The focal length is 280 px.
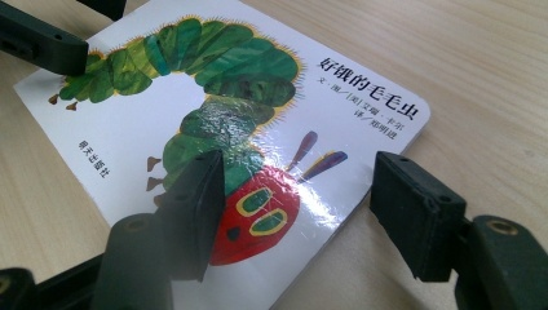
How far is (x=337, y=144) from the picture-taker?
0.358ft

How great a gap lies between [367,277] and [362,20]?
0.145 m

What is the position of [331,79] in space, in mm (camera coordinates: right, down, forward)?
(27, -35, 132)

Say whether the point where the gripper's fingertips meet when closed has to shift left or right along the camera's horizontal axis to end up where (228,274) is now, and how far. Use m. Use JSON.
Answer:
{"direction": "left", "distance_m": 0.022}

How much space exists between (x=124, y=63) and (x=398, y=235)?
15.7cm

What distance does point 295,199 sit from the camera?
0.107 metres

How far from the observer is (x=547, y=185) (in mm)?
107

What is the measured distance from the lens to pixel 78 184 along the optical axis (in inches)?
5.31

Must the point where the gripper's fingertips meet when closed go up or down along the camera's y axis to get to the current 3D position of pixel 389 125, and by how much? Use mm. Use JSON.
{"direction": "up", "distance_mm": 19}

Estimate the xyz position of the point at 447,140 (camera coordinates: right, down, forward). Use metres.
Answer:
(0.076, -0.006, 0.122)

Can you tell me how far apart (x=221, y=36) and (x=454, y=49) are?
0.411 feet

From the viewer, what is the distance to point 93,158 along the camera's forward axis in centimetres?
11.4

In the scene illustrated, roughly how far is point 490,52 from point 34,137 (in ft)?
0.818

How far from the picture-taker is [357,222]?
0.351 feet

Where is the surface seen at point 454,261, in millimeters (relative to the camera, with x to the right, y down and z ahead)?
(43, 26, 67)

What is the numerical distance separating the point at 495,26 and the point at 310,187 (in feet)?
0.468

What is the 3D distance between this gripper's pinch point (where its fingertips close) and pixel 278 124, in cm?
2.0

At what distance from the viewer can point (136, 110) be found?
0.453 feet

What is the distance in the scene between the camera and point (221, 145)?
105mm

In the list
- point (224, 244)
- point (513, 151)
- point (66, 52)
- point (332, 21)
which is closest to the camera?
point (224, 244)

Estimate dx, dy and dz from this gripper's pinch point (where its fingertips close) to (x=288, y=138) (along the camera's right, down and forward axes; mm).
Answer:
(-3, -13, -2)

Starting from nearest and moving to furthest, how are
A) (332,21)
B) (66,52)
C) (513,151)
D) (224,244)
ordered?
(224,244) < (513,151) < (66,52) < (332,21)

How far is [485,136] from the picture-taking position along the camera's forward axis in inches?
4.76

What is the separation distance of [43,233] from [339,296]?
5.08 inches

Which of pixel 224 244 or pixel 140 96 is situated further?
pixel 140 96

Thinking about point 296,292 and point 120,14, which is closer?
point 296,292
